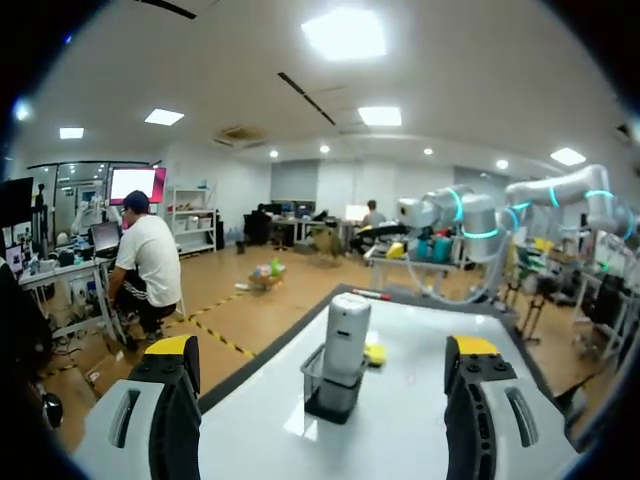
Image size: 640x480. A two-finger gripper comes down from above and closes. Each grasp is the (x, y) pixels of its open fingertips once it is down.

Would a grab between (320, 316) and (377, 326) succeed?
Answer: Yes

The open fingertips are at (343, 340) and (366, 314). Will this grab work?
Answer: Yes

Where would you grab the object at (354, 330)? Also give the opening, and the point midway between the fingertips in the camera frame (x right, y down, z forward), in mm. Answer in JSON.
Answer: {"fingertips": [[323, 315], [377, 328]], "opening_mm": 69, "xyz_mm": [29, 89, 241]}

